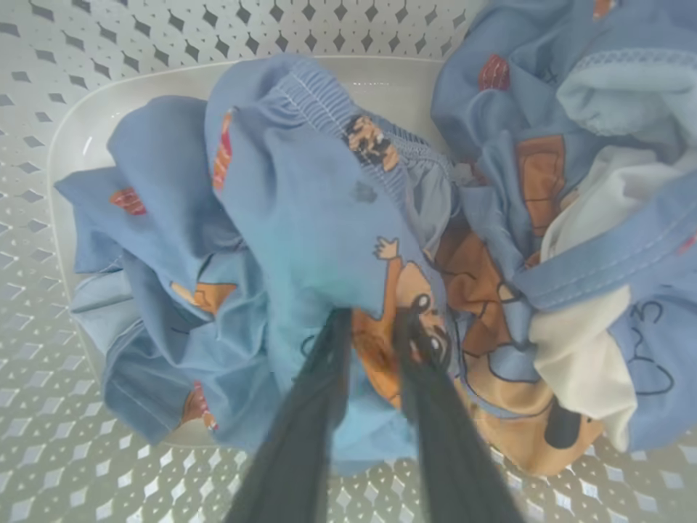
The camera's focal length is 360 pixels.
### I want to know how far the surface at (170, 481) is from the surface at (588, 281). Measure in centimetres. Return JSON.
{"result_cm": 17.9}

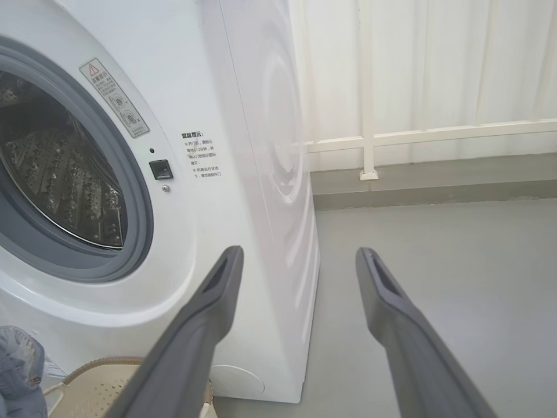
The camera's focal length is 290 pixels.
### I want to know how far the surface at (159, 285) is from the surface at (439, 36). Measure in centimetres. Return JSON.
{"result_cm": 116.0}

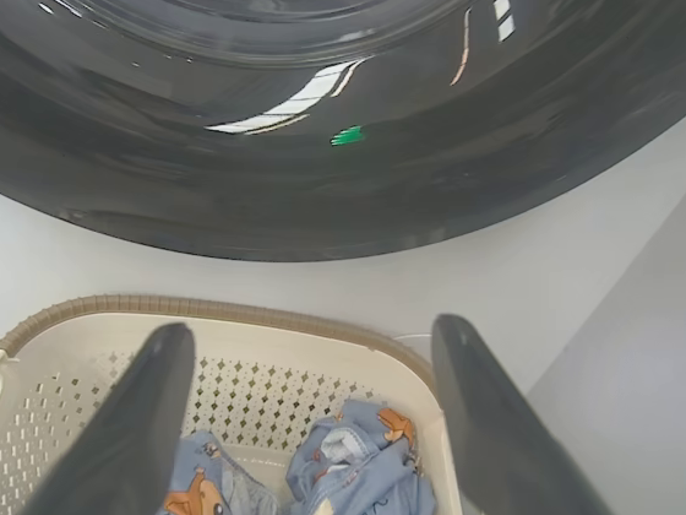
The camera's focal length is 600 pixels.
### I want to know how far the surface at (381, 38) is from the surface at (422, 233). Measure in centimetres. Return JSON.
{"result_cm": 9.9}

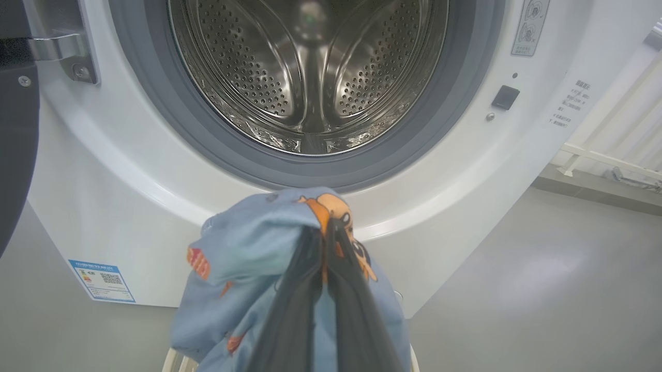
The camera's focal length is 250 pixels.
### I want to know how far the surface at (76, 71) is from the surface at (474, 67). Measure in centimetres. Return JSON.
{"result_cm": 36.5}

